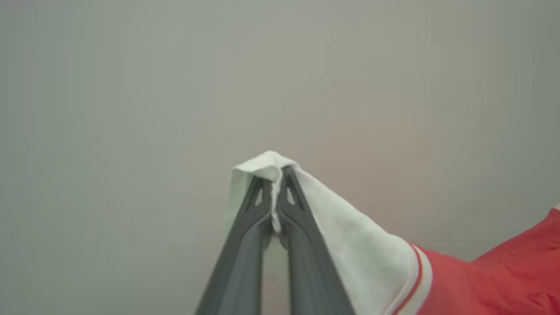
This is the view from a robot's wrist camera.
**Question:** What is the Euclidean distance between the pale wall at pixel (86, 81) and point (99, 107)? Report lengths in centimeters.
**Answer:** 3.0 cm

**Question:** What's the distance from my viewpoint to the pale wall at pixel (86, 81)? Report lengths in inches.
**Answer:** 10.2 in

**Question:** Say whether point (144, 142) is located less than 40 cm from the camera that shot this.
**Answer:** yep

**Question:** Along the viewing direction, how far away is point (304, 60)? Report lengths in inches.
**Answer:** 12.4 in

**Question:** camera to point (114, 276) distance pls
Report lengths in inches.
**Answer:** 13.9 in

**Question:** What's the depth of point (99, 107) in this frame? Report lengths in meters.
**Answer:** 0.270 m

